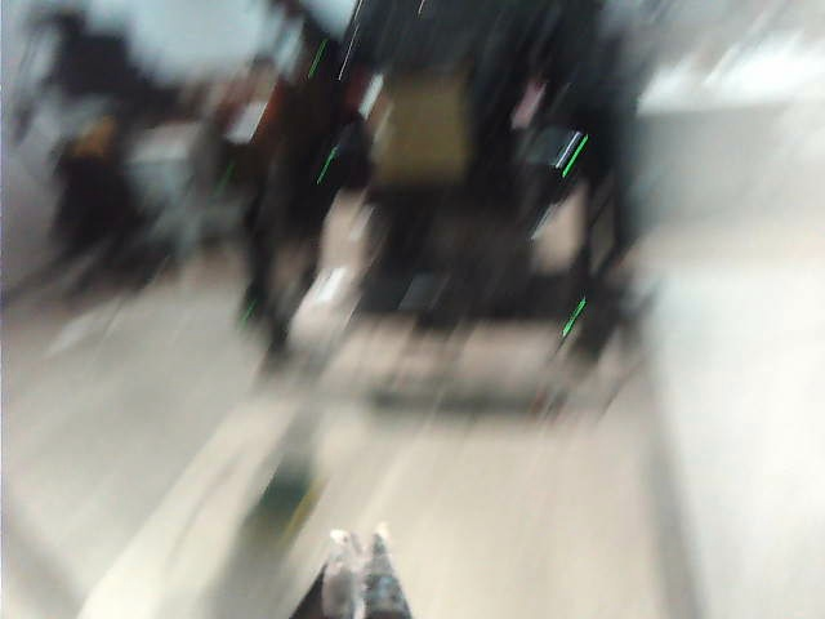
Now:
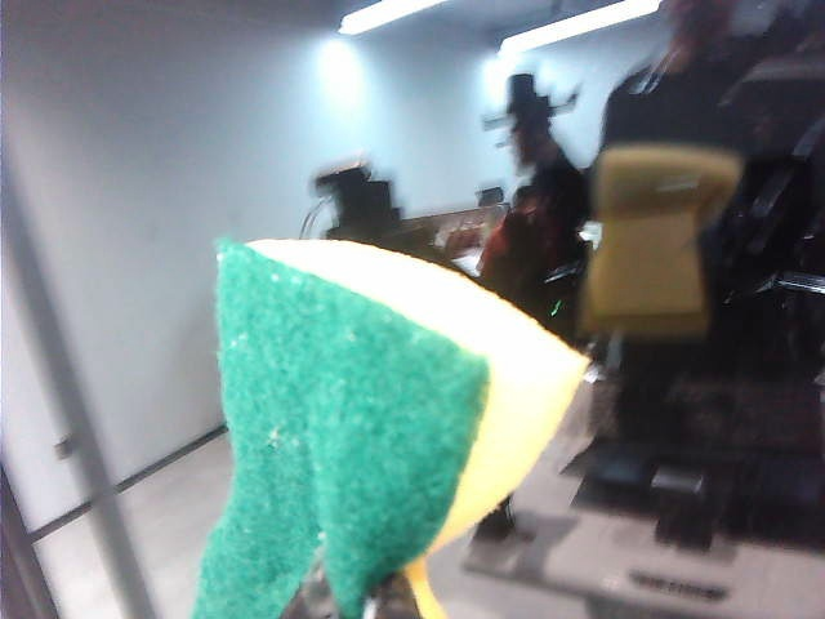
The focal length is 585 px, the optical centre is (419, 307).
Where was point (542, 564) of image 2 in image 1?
[324, 366]
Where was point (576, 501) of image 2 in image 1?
[353, 316]
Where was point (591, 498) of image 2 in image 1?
[365, 312]
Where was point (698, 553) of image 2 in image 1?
[444, 339]
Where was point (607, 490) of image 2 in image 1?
[378, 304]
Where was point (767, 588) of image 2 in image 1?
[490, 354]
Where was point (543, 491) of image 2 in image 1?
[325, 313]
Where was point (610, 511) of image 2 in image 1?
[380, 320]
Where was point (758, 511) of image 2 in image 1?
[487, 302]
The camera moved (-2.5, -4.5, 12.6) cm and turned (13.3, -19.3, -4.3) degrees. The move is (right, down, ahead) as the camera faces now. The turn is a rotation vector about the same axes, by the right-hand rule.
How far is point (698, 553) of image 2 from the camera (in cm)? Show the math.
Match in image 1: (444, 339)
Lens distortion: small
Without the rotation = (444, 339) rotated by (-13.3, 19.3, 4.3) degrees = (650, 499)
Parallax in y = 499 − 553 = -54 px
Pixels from centre = 499 − 307 = 192 px
Depth = (focal length × move down − pixels from centre × move ahead) ÷ parallax = (585 × (-4.5) − 192 × 12.6) ÷ (-54) = (-2632.5 − 2419.2) ÷ (-54) = -5051.7 ÷ (-54) = 93.5 cm
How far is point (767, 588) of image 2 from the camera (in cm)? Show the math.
Match in image 1: (490, 354)
Lens distortion: small
Without the rotation = (490, 354) rotated by (-13.3, 19.3, 4.3) degrees = (707, 525)
Parallax in y = 525 − 588 = -63 px
Pixels from centre = 525 − 307 = 218 px
Depth = (focal length × move down − pixels from centre × move ahead) ÷ parallax = (585 × (-4.5) − 218 × 12.6) ÷ (-63) = (-2632.5 − 2746.8) ÷ (-63) = -5379.3 ÷ (-63) = 85.4 cm
